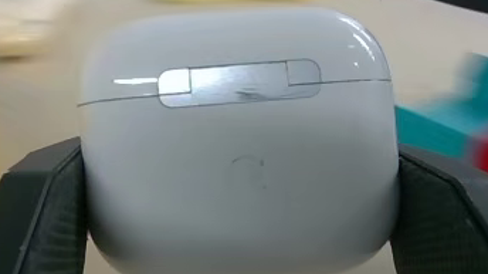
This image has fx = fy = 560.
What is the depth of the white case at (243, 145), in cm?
9.0
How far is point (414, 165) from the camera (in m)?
0.09
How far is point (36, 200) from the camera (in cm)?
7.6
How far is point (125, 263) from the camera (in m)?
0.09
